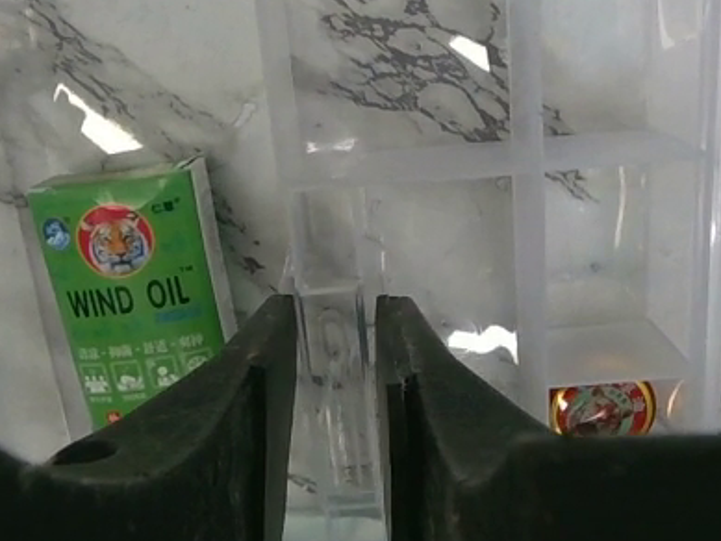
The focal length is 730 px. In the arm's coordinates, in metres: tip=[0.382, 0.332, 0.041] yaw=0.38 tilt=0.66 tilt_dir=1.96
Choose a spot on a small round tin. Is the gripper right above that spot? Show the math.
Small round tin: pixel (603, 408)
Spot straight below the gripper: (340, 277)
Offset right in the picture ≈ 0.061 m
Offset up in the picture ≈ -0.032 m
Picture right, in the arm's axes = (cos(yaw), sin(yaw)) = (cos(0.38), sin(0.38)) = (0.929, 0.371)
Picture up, in the arm's axes = (-sin(yaw), cos(yaw)) = (-0.371, 0.929)
Move = offset right × picture right + offset up × picture up = 0.061 × (0.929, 0.371) + (-0.032) × (-0.371, 0.929) = (0.069, -0.007) m
Goal = tip + move = (0.382, 0.332) + (0.069, -0.007) = (0.451, 0.325) m
Length of the move = √(0.069² + (-0.007)²) = 0.069 m
Lined up (within 0.02 m)? 0.069 ≥ 0.02, so no
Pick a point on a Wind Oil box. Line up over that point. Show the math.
Wind Oil box: pixel (128, 297)
Spot straight below the gripper: (340, 277)
Offset right in the picture ≈ -0.042 m
Offset up in the picture ≈ 0.003 m
Picture right, in the arm's axes = (cos(yaw), sin(yaw)) = (cos(0.38), sin(0.38)) = (0.929, 0.371)
Picture up, in the arm's axes = (-sin(yaw), cos(yaw)) = (-0.371, 0.929)
Move = offset right × picture right + offset up × picture up = -0.042 × (0.929, 0.371) + 0.003 × (-0.371, 0.929) = (-0.040, -0.013) m
Goal = tip + move = (0.382, 0.332) + (-0.040, -0.013) = (0.342, 0.319) m
Length of the move = √((-0.040)² + (-0.013)²) = 0.042 m
Lined up already (within 0.02 m)? 0.042 ≥ 0.02, so no
